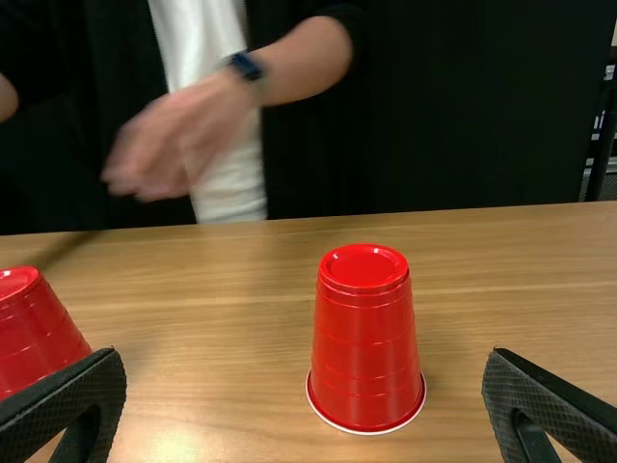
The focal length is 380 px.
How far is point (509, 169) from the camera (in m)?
0.82
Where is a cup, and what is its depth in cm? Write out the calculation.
Position in the image: (364, 383)
Opposite edges: (366, 244), (366, 434)
Span in pixels = 434 − 244 = 190 px
Real span ≈ 13.8 cm
Distance = focal length × real span ÷ span in pixels = 380 × 13.8 ÷ 190 = 27.6 cm
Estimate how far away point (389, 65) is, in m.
0.70
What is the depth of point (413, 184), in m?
0.80
